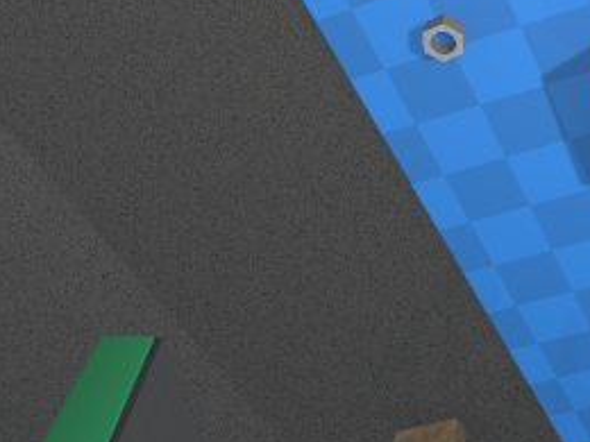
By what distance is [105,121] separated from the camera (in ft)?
5.77

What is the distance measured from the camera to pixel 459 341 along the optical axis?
77.20 inches

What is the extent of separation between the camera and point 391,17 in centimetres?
48.7

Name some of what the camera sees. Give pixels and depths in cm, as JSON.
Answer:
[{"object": "nut", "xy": [448, 28], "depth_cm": 47.2}]

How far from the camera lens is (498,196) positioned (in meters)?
0.55
